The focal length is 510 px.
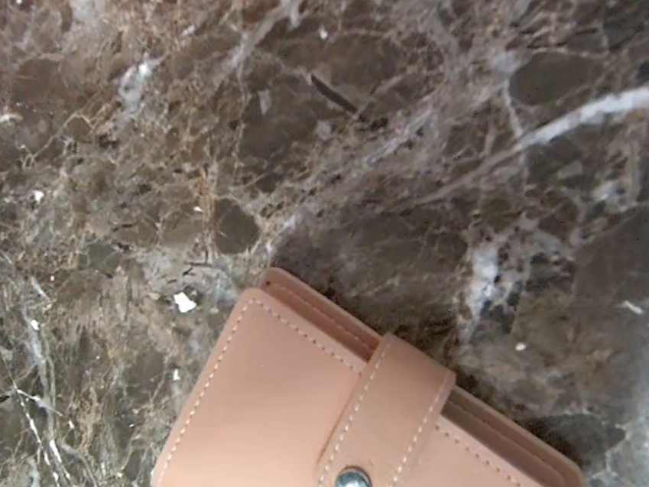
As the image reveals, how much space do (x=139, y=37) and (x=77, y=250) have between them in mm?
72

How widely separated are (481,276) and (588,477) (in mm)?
58

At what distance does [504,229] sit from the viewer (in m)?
0.136

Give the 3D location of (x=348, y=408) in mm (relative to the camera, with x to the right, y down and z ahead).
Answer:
(7, 41, 133)

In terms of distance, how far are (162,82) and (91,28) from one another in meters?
0.032

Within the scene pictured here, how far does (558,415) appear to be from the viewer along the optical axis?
134mm

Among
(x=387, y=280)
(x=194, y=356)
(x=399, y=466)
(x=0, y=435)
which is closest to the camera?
(x=399, y=466)

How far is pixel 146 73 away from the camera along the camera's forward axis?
173 mm

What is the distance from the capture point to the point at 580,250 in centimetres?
12.9

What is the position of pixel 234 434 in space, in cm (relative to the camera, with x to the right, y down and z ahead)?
(-2.5, 5.2, 14.7)

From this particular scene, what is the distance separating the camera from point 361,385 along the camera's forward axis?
0.433 ft

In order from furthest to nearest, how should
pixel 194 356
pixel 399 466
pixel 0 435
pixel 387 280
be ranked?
pixel 0 435
pixel 194 356
pixel 387 280
pixel 399 466

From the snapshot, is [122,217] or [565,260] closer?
[565,260]

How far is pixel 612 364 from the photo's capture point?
0.128 metres

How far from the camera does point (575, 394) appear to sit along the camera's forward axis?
0.432 ft

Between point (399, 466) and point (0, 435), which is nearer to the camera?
point (399, 466)

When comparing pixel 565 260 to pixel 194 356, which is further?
pixel 194 356

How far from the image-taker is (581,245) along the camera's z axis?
129 millimetres

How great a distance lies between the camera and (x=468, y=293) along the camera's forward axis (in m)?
0.141

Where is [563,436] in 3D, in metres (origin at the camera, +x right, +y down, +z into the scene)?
(0.065, 0.050, 0.134)

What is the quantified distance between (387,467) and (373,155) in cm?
7.9

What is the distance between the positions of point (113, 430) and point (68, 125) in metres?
0.102

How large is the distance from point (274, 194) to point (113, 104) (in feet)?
0.211
